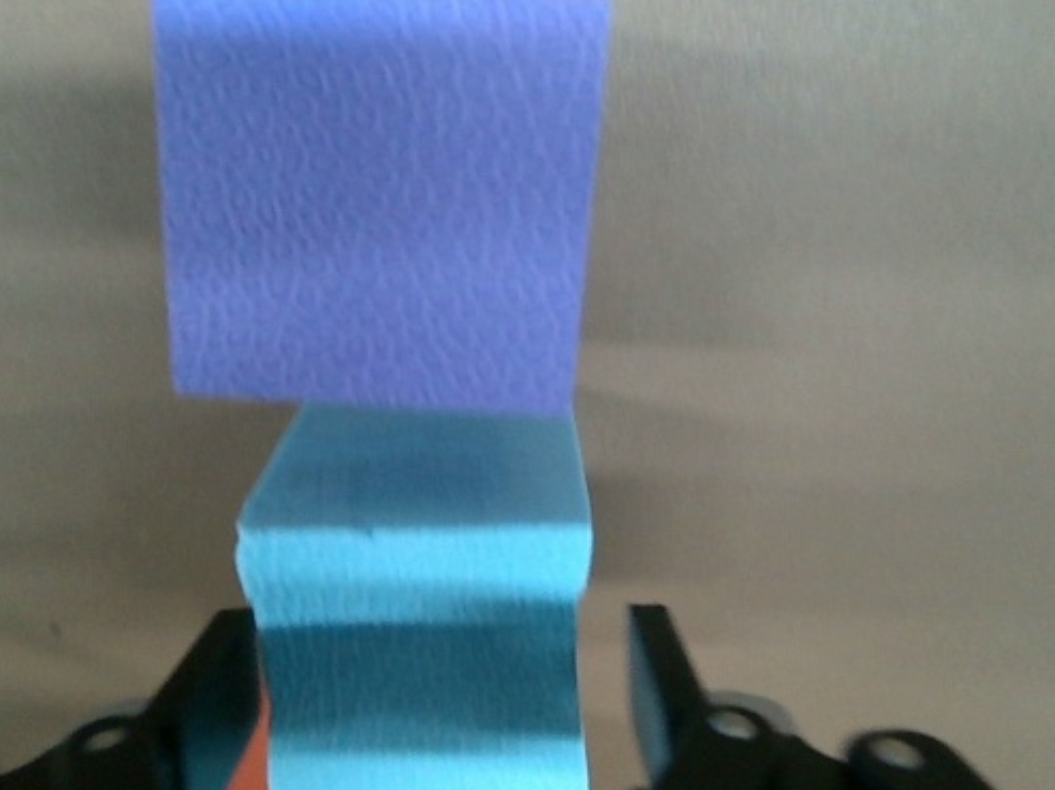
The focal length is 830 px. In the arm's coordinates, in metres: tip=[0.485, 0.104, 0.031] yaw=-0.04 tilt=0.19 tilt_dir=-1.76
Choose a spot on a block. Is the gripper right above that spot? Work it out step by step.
Block: at (381, 141)
Spot straight below the gripper: (444, 643)
Gap right in the picture ≈ -0.002 m
Gap up in the picture ≈ 0.098 m
Picture right, in the arm's axes = (cos(yaw), sin(yaw)) = (cos(-0.04), sin(-0.04)) = (0.999, -0.040)
Picture up, in the arm's axes = (-sin(yaw), cos(yaw)) = (0.040, 0.999)
Move = gap right × picture right + gap up × picture up = -0.002 × (0.999, -0.040) + 0.098 × (0.040, 0.999) = (0.002, 0.098) m
Target = tip + move = (0.485, 0.104) + (0.002, 0.098) = (0.487, 0.202) m
Length of the move = √(0.002² + 0.098²) = 0.098 m
Lined up (within 0.02 m)? 0.098 ≥ 0.02, so no
